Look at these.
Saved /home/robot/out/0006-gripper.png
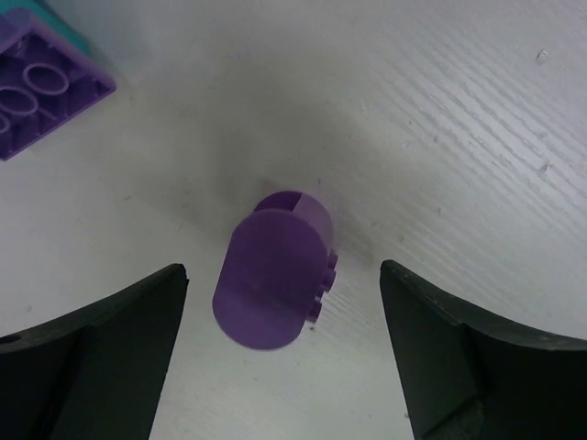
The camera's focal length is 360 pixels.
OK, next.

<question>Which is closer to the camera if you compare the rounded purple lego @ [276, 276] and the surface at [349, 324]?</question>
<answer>the rounded purple lego @ [276, 276]</answer>
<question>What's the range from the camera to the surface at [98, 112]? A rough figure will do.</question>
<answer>6 inches</answer>
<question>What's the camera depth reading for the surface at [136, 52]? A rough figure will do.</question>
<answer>6 inches</answer>
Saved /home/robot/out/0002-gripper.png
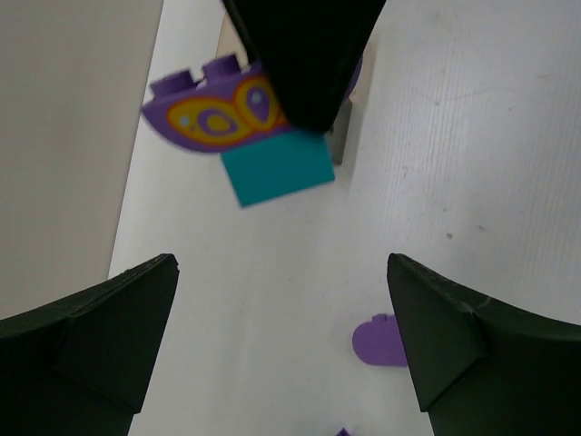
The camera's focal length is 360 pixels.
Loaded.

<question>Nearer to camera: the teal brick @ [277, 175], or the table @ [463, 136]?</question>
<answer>the teal brick</answer>
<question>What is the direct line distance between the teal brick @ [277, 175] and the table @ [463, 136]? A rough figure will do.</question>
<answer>11 inches</answer>
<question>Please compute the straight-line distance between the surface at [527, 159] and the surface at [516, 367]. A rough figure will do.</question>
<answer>12 inches</answer>
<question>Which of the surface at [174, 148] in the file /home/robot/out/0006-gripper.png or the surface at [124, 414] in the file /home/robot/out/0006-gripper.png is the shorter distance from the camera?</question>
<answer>the surface at [124, 414] in the file /home/robot/out/0006-gripper.png</answer>
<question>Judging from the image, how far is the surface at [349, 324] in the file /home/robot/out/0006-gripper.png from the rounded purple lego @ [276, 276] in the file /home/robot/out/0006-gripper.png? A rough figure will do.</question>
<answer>2 inches</answer>
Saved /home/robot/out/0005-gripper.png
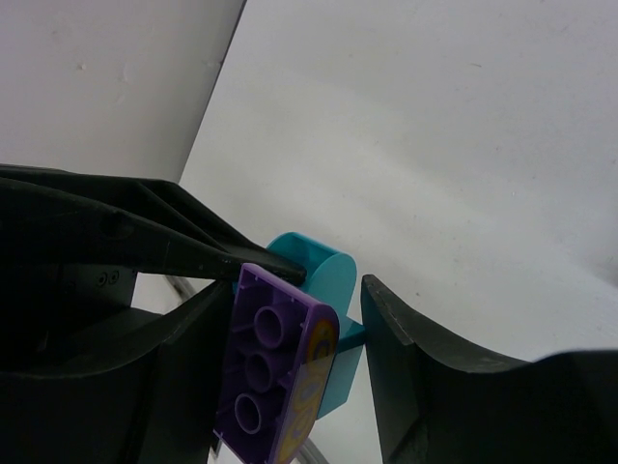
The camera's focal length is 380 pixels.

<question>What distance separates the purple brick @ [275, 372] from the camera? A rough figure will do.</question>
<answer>5 inches</answer>
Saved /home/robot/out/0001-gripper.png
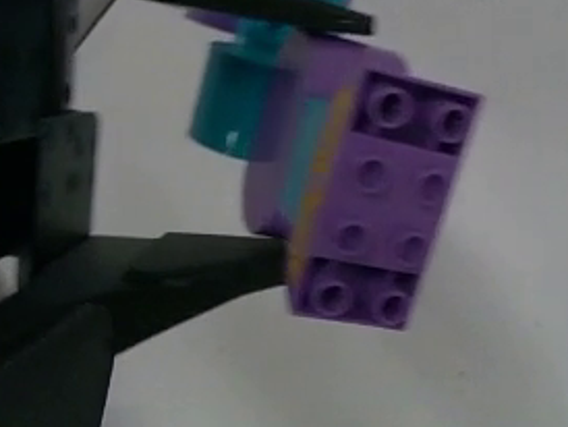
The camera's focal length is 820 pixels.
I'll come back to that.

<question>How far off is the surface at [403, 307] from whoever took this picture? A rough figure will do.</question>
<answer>8 inches</answer>
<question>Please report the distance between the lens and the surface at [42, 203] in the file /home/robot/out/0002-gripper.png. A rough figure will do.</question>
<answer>19 inches</answer>
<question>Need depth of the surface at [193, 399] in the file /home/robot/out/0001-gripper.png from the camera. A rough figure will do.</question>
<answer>21 inches</answer>
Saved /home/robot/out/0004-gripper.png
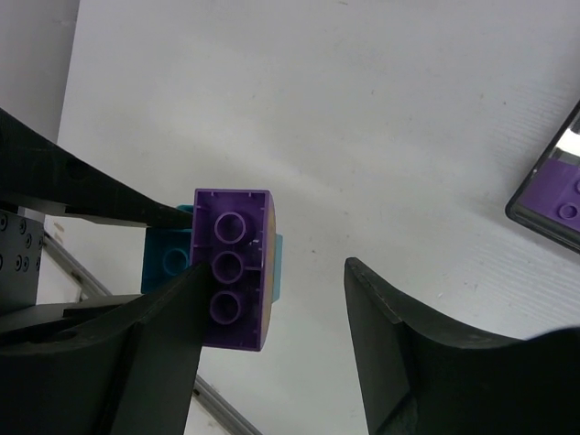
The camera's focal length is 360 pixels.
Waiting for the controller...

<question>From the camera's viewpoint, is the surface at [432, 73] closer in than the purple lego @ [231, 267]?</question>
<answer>no</answer>
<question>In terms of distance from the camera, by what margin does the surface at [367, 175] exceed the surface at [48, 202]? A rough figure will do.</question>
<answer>7 inches</answer>
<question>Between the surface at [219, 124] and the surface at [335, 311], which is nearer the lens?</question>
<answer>the surface at [335, 311]</answer>
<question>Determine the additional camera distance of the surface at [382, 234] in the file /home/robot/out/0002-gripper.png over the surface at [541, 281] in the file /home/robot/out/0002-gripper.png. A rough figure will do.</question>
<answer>3 inches</answer>
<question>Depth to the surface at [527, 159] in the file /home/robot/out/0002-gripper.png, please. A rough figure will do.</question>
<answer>12 inches</answer>
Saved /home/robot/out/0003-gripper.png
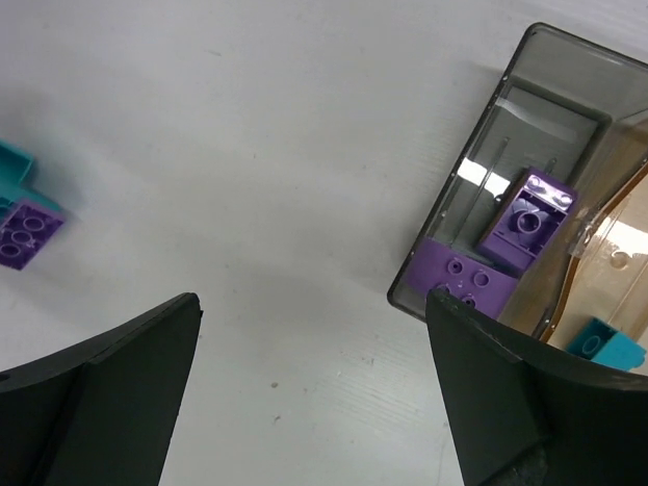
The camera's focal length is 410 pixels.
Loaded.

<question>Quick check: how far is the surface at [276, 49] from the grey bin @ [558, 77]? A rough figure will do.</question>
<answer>7 inches</answer>
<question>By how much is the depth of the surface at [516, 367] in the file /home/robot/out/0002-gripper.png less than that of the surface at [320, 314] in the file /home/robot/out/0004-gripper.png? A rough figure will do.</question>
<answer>11 inches</answer>
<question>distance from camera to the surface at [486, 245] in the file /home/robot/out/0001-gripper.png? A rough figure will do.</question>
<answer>17 inches</answer>
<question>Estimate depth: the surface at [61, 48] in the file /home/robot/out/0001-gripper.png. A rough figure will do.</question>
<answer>9 inches</answer>
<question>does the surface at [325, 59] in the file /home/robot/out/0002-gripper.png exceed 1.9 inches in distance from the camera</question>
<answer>yes</answer>
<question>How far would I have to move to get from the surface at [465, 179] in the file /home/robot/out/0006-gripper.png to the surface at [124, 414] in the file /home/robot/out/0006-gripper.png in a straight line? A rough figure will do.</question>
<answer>6 inches</answer>
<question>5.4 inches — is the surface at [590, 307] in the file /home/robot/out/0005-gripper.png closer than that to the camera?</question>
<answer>no</answer>
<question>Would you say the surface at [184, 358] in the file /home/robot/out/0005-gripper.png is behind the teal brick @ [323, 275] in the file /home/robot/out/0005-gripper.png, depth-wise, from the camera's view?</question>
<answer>no</answer>
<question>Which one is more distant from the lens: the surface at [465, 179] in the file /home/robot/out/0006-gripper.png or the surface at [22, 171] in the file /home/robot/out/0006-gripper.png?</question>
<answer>the surface at [22, 171] in the file /home/robot/out/0006-gripper.png</answer>
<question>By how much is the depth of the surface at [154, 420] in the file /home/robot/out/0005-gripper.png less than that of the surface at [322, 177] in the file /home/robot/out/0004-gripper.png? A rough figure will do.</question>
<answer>10 inches</answer>
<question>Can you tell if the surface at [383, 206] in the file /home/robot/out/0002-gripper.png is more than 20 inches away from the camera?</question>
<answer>no</answer>
